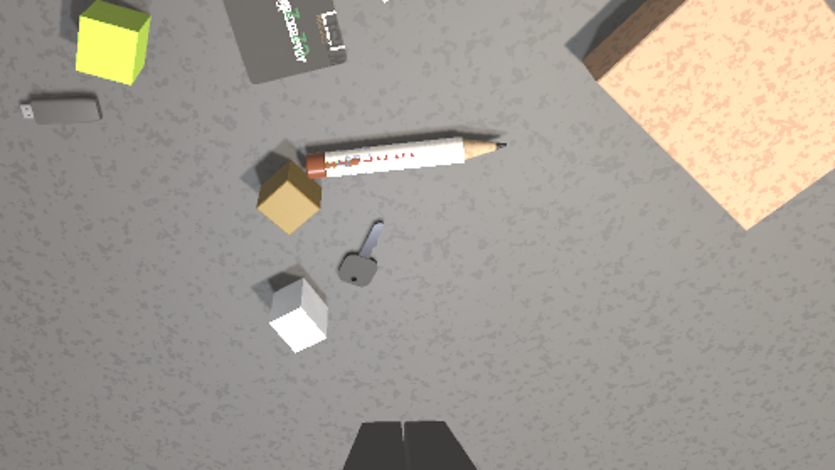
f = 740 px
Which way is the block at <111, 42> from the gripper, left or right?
Left
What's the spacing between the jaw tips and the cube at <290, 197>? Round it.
30cm
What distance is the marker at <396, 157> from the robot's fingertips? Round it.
30cm
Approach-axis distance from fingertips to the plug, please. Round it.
30cm
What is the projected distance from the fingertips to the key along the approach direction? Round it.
30cm
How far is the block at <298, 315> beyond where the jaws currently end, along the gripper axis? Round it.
27cm
